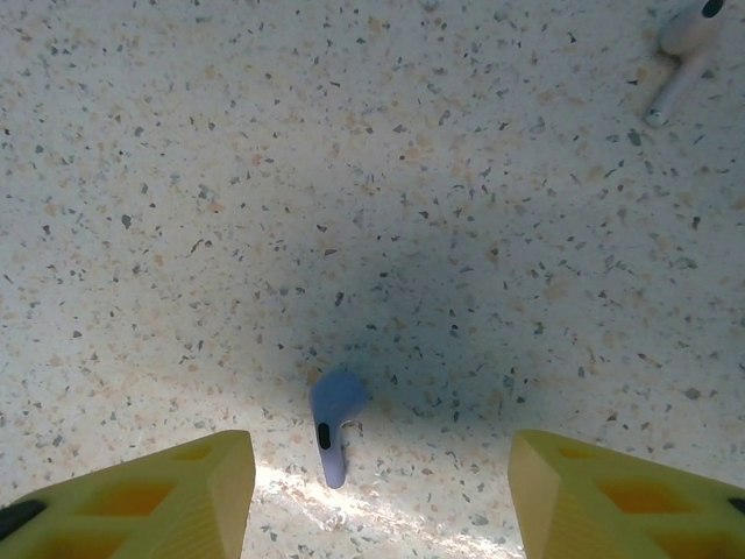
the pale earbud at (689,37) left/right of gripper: right
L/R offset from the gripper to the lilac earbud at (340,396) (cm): left: 1.1
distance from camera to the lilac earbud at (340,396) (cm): 12.8
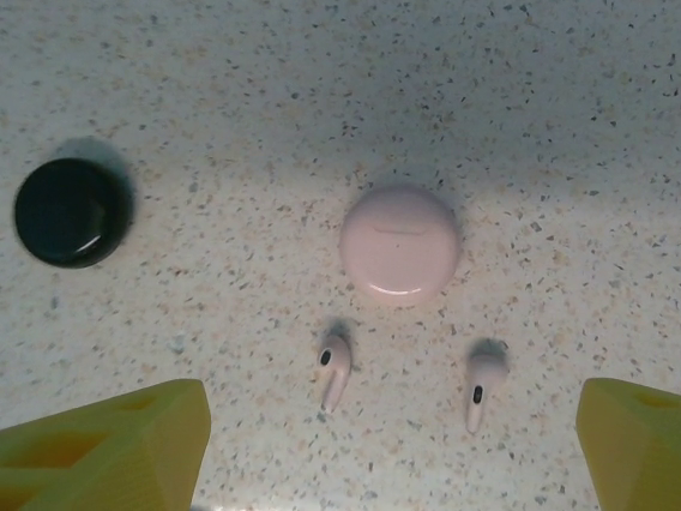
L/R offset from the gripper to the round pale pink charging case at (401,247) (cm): right: 0.4
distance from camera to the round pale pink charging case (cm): 18.6
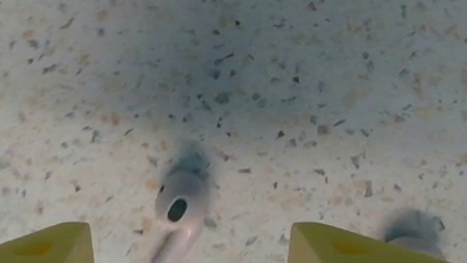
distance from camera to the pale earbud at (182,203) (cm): 12.7
